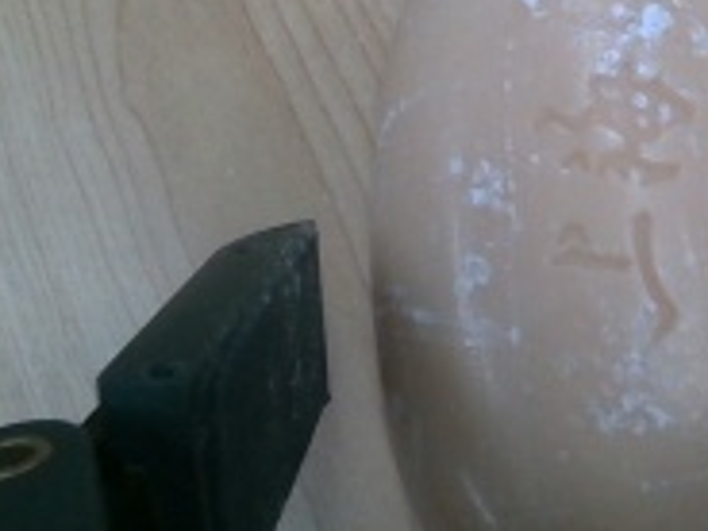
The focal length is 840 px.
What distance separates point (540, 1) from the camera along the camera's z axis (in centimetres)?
8.1

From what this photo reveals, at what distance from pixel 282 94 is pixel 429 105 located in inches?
1.93

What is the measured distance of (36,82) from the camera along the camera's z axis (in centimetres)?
13.9

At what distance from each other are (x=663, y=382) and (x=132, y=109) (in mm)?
93

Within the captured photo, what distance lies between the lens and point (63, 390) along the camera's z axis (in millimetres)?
130

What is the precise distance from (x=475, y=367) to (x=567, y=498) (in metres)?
0.01

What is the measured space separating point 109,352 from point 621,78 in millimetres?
84

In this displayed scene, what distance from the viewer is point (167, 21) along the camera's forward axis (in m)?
0.14

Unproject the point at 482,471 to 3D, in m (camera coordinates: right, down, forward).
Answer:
(0.012, 0.019, 0.077)

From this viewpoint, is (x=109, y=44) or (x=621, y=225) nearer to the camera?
(x=621, y=225)

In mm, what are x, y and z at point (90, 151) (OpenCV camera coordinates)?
(-38, -17, 135)

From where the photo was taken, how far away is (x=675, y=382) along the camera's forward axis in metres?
0.07

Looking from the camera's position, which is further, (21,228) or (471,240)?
(21,228)

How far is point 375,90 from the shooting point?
0.408 feet

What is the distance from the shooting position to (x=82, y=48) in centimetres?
13.8

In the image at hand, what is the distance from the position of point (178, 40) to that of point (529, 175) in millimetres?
75

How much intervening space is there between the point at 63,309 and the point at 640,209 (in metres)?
0.09

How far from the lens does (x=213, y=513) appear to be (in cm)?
7.1

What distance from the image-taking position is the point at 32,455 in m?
0.07

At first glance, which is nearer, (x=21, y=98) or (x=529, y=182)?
(x=529, y=182)

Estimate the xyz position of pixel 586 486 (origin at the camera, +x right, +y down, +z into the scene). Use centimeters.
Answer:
(2.1, 2.0, 7.4)
